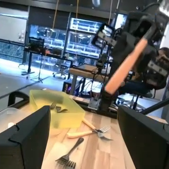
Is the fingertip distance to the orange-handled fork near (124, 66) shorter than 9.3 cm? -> No.
